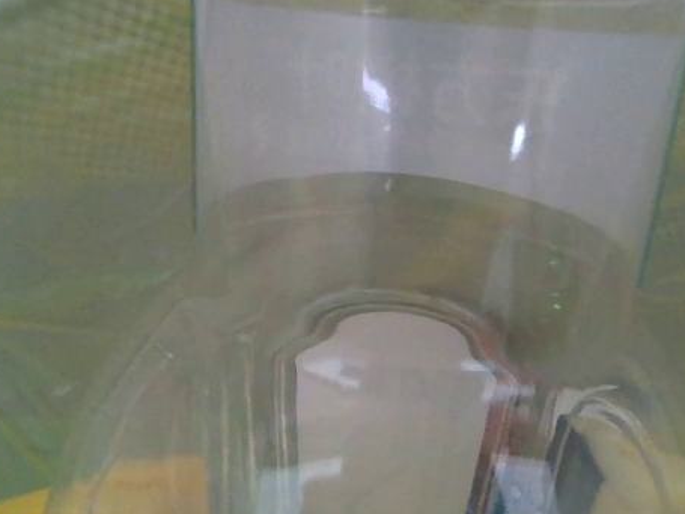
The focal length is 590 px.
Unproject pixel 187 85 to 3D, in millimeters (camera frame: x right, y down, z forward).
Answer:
(-35, -39, 132)

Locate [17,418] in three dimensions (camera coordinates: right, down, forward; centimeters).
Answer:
(-9.1, 4.5, 16.8)

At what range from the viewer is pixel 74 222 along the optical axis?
148 mm

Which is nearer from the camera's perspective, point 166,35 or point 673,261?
point 166,35

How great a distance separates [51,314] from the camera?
16.3cm

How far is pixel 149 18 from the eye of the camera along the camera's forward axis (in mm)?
117

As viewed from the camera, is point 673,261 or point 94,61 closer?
point 94,61

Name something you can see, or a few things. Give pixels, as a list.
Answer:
- clear plastic bottle (440, 148)

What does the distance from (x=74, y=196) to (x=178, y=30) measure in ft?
0.162

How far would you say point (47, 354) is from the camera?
0.557 feet

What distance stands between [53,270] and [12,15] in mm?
68

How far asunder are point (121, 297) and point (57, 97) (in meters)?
0.076

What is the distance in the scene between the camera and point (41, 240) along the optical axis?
145 mm

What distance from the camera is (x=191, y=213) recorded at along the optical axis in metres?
0.173

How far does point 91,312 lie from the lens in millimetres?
175

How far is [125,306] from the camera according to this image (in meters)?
0.187

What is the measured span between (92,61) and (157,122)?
0.022 m
